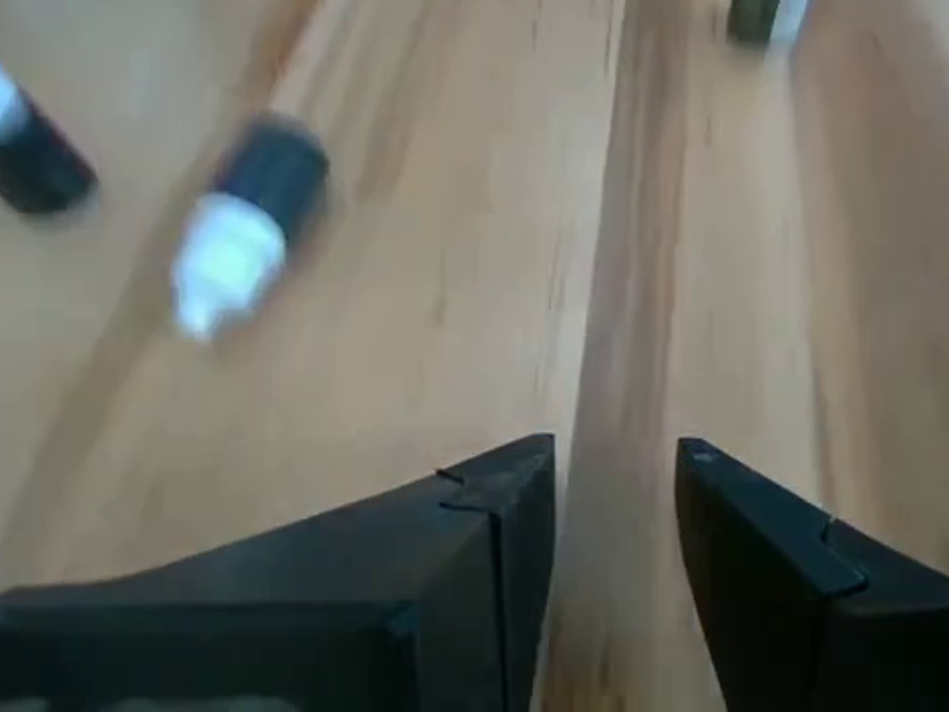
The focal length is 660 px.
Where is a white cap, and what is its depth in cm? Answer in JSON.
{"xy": [230, 262], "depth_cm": 12.9}
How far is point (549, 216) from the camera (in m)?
0.15
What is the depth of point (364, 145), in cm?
16.9
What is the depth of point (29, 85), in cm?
18.6
